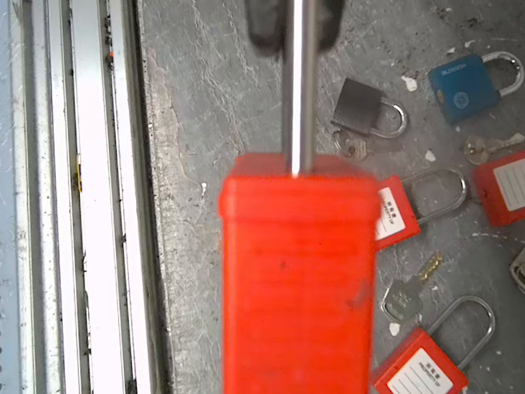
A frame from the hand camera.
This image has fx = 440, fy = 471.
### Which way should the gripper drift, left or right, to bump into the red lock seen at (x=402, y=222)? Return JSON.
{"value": "right"}

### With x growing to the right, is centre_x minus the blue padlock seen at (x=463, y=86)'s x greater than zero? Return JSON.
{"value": "no"}

